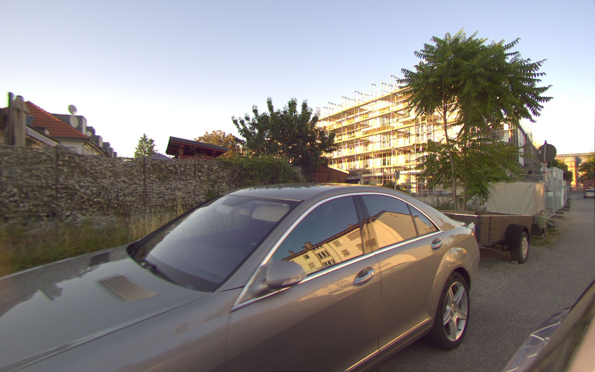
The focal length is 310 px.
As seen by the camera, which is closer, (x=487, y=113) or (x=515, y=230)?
(x=515, y=230)

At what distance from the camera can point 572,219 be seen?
1356 centimetres

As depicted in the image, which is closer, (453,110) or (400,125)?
(453,110)

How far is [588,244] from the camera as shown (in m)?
7.93

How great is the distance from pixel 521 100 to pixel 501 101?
2.01 feet

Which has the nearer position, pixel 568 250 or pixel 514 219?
pixel 514 219

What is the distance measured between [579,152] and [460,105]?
5259 cm

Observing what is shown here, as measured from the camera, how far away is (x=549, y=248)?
24.2ft

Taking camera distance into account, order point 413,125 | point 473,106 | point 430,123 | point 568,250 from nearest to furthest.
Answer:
point 568,250 < point 473,106 < point 430,123 < point 413,125

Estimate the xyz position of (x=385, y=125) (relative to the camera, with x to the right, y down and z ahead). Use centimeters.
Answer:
(1123, -672, 3755)

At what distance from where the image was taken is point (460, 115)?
1157cm

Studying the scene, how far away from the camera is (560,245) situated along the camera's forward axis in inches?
309

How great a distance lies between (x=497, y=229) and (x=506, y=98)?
554 centimetres

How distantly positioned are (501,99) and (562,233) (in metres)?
4.54

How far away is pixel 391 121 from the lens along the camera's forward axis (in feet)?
127

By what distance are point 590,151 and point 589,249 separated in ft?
175

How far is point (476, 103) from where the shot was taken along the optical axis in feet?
30.3

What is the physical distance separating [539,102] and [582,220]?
716 centimetres

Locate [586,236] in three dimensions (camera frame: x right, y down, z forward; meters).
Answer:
(8.55, 1.53, 8.98)

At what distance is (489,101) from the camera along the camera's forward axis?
31.1ft

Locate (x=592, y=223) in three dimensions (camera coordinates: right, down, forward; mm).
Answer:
(11871, 1561, 12194)

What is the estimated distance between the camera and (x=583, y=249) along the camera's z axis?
7282mm

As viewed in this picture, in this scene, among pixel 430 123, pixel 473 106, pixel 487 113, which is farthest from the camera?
pixel 430 123
